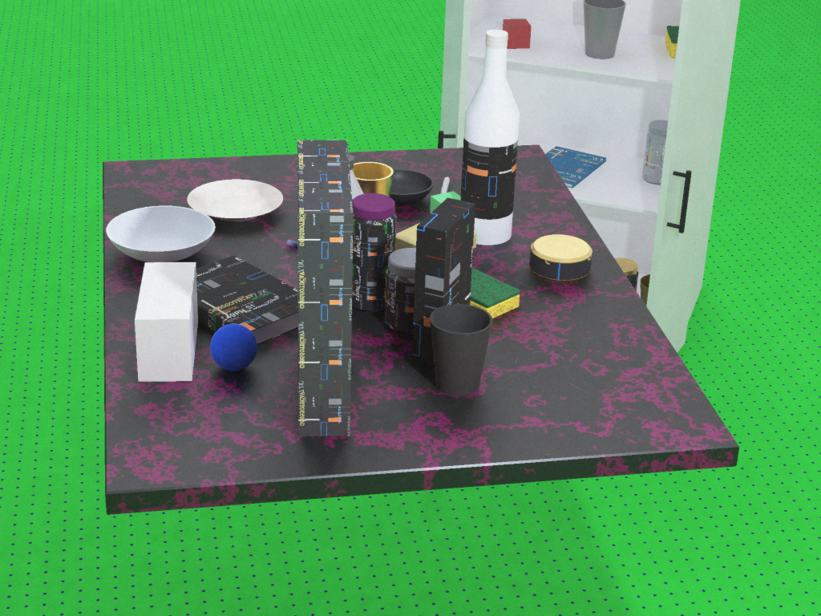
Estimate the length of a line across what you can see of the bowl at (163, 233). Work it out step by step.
Real size ~ 14.5 cm
Endpoints: (107, 233), (212, 233)
Apparent size = 212 - 107 = 105 px
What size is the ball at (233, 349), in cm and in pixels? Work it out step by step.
Real size ~ 5.5 cm
Endpoints: (233, 324), (233, 370)
Apparent size = 370 - 324 = 46 px
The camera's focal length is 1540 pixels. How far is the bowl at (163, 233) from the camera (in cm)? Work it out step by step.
Depth = focal length * real size / apparent size = 1540 * 14.5 / 105 = 212.7 cm
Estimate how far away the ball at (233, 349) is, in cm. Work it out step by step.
Depth = focal length * real size / apparent size = 1540 * 5.5 / 46 = 184.1 cm
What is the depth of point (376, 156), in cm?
247.8
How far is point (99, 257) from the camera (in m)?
3.72
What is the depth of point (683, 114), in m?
2.96
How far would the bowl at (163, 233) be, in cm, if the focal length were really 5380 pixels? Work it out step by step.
Depth = focal length * real size / apparent size = 5380 * 14.5 / 105 = 743.0 cm
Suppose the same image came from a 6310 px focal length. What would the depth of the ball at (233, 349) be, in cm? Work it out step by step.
Depth = focal length * real size / apparent size = 6310 * 5.5 / 46 = 754.5 cm
